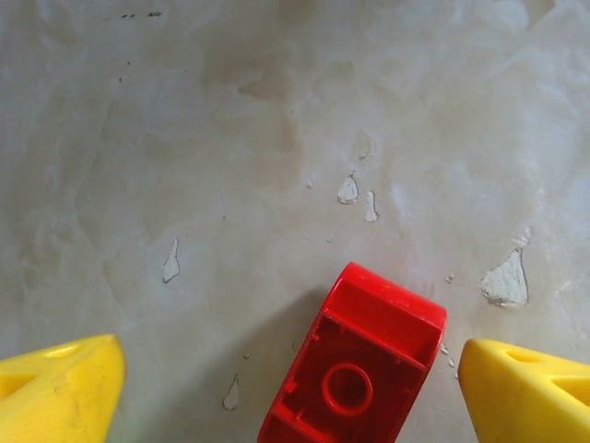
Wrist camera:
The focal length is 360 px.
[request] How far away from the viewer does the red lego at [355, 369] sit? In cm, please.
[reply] About 9.6 cm.
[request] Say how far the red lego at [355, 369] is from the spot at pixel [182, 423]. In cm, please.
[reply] approx 7.1 cm
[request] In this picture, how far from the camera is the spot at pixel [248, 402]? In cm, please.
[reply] About 12.3 cm.
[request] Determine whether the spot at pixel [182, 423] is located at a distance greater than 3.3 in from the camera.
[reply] Yes.
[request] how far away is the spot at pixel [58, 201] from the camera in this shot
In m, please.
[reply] The camera is 0.157 m from the spot at pixel [58, 201].
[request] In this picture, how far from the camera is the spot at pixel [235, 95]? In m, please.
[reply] Roughly 0.145 m from the viewpoint.
